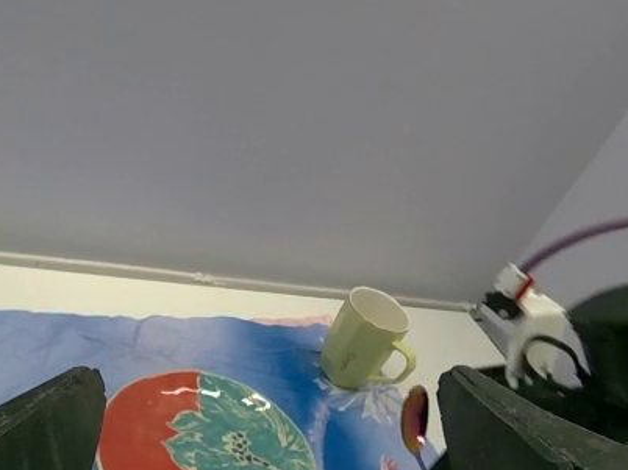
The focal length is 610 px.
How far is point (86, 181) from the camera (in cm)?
70.3
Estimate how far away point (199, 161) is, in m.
0.736
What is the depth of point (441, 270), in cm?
102.6
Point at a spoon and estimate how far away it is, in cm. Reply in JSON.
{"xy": [416, 420], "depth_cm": 51.0}
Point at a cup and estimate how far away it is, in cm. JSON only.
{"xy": [366, 338], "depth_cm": 71.1}
